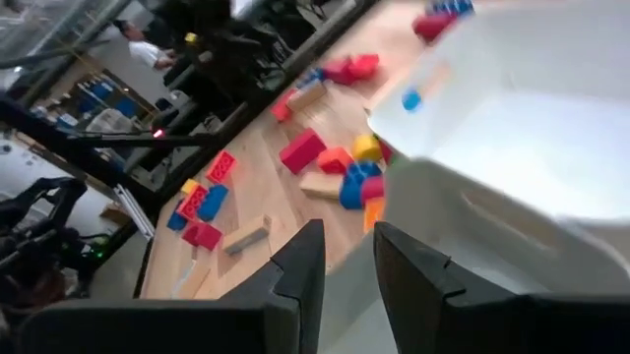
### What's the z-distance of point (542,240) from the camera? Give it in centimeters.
14.9 centimeters

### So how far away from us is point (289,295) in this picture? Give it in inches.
2.3 inches

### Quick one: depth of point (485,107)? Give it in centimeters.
29.4 centimeters

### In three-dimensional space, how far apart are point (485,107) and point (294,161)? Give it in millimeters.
242 millimeters

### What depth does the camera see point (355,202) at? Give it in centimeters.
32.0 centimeters

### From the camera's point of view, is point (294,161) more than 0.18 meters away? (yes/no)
Yes

